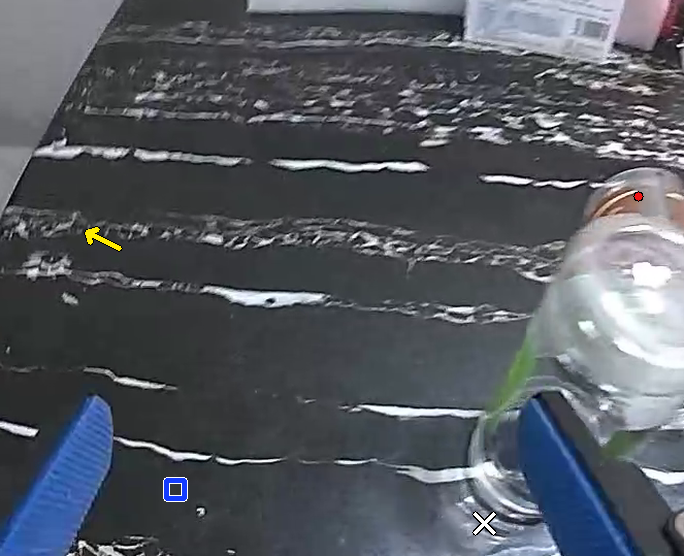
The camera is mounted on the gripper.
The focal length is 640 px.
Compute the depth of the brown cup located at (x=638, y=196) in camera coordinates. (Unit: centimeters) That's 29.2 centimetres.
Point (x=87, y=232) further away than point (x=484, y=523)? Yes
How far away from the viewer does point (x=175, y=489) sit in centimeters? About 25.5 centimetres from the camera.
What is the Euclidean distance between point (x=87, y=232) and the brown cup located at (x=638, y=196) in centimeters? My estimate is 29.6 centimetres.
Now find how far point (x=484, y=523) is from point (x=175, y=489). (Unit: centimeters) Somewhere around 13.1 centimetres.
